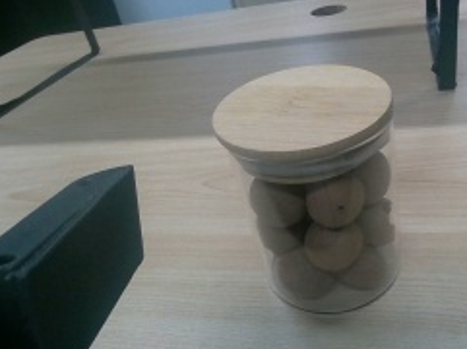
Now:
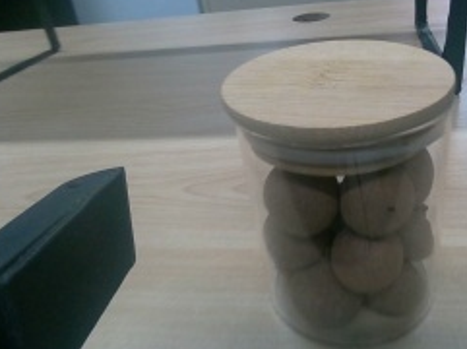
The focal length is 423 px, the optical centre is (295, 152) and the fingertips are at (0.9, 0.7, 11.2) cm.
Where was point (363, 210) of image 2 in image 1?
[321, 208]
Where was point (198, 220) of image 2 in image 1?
[214, 210]
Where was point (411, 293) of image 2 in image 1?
[373, 272]
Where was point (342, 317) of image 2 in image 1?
[315, 290]
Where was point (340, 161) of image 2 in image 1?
[298, 174]
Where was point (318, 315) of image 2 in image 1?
[297, 288]
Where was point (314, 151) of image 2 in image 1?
[278, 167]
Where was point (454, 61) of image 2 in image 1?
[446, 61]
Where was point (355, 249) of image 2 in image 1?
[323, 237]
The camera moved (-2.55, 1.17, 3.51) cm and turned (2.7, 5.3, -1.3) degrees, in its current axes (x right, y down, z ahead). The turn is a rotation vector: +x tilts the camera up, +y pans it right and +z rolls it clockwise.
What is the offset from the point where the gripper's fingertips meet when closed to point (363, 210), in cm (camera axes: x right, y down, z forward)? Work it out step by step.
Same point in image 1: (321, 208)
Lens distortion: small
With the camera's turn undone = (321, 208) rotated by (-2.7, -5.3, 1.3) degrees = (280, 228)
Disparity in x = 280 - 363 = -83 px
Pixels from centre = 280 - 295 = -15 px
Depth = (focal length * move right - pixels from centre * move ahead) / disparity = (423 * (-2.55) - (-15) * 3.51) / (-83) = (-1078.65 - (-52.65)) / (-83) = -1026 / (-83) = 12.4 cm
Right of the camera = (x - centre x) * depth / focal length = (363 - 295) * 12.4 / 423 = 2.0 cm
Down from the camera = (y - centre y) * depth / focal length = (210 - 152) * 12.4 / 423 = 1.7 cm
Offset = (right, down, depth) - fingertips = (2.0, 1.7, 12.4) - (0.9, 0.7, 11.2) = (1.1, 1.0, 1.2) cm
Would the fingertips close on that exact spot? maybe
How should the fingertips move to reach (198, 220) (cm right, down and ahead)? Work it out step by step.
Same point in image 1: (214, 210)
Lens distortion: small
With the camera's turn undone = (214, 210) rotated by (-2.7, -5.3, 1.3) degrees = (170, 230)
Disparity in x = 170 - 198 = -28 px
Pixels from centre = 170 - 295 = -125 px
Depth = (focal length * move right - pixels from centre * move ahead) / disparity = (423 * (-2.55) - (-125) * 3.51) / (-28) = (-1078.65 - (-438.75)) / (-28) = -639.9 / (-28) = 22.9 cm
Right of the camera = (x - centre x) * depth / focal length = (198 - 295) * 22.9 / 423 = -5.3 cm
Down from the camera = (y - centre y) * depth / focal length = (220 - 152) * 22.9 / 423 = 3.7 cm
Offset = (right, down, depth) - fingertips = (-5.3, 3.7, 22.9) - (0.9, 0.7, 11.2) = (-6.2, 3.0, 11.7) cm
Would the fingertips close on that exact spot? no
